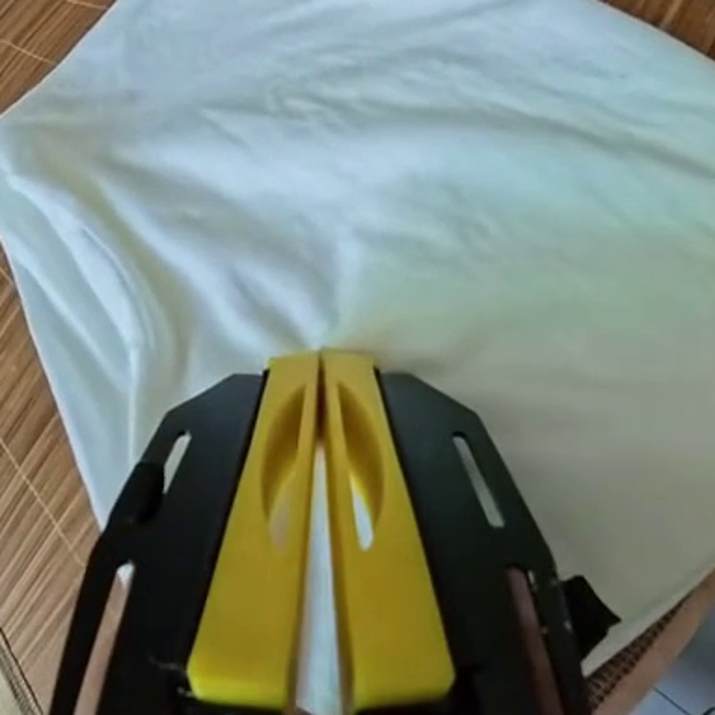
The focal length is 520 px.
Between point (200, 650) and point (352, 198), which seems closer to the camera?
point (200, 650)

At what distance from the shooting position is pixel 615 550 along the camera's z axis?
12.6cm

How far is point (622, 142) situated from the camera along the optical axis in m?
0.147

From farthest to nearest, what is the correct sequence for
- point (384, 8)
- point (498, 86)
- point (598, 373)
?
point (384, 8)
point (498, 86)
point (598, 373)

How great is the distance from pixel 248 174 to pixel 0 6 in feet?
1.287

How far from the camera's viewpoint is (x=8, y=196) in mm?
222

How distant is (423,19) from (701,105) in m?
0.113

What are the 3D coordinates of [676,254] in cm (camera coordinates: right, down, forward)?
(9.2, -3.0, 13.5)

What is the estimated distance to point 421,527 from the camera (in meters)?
0.081

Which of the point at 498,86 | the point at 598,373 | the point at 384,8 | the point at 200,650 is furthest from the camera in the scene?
the point at 384,8

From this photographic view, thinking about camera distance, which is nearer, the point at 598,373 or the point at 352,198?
the point at 598,373

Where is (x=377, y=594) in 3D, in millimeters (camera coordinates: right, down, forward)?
(3, 34, 71)

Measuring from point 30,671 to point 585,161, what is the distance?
28.9 centimetres

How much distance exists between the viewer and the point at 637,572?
4.69 inches

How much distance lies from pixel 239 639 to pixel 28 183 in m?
0.245

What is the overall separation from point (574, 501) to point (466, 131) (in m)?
0.119

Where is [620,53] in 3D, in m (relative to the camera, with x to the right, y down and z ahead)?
(0.095, -0.108, 0.158)

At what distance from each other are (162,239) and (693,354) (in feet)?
0.618

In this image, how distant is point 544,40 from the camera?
170mm

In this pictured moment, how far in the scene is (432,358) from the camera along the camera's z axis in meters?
0.154

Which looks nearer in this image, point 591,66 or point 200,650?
point 200,650

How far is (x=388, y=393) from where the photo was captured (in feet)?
0.363

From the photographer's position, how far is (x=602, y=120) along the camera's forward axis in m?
0.152
